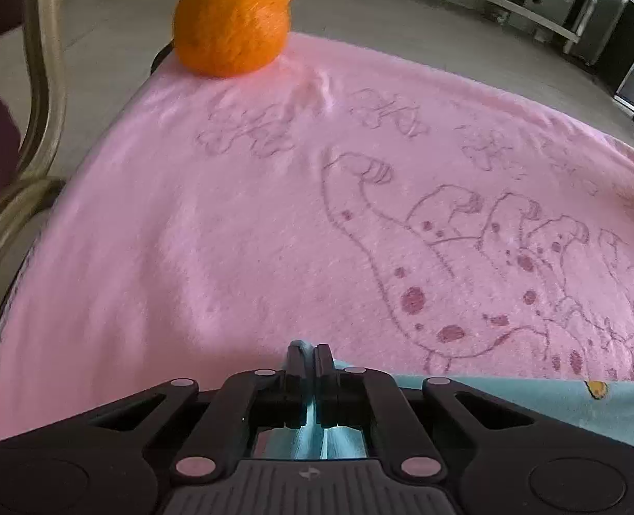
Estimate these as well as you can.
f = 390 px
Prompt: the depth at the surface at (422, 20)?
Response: 149.2 cm

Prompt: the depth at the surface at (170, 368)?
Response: 16.4 cm

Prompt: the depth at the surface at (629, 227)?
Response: 28.5 cm

